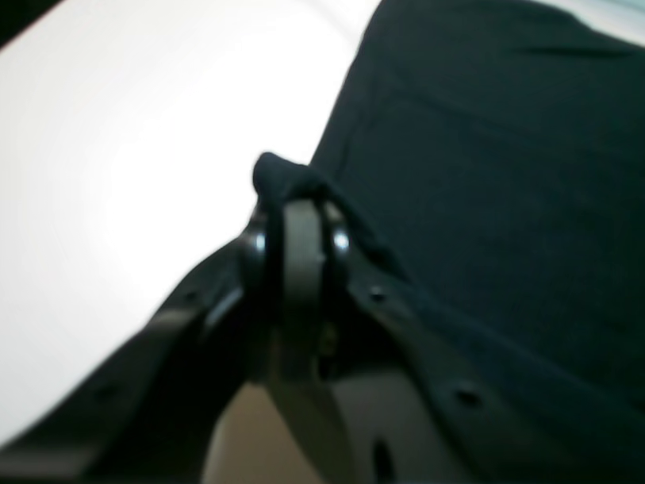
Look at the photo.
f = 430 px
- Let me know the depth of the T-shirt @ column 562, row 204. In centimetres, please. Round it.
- Close to 29 cm.
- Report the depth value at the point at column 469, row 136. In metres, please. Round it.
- Depth: 0.31 m.
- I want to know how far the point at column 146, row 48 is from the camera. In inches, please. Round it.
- Looks like 13 in.
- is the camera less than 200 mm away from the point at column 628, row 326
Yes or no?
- no
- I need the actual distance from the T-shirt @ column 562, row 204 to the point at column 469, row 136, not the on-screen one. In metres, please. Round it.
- It's about 0.07 m.
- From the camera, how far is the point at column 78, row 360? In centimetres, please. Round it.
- Approximately 18 cm.
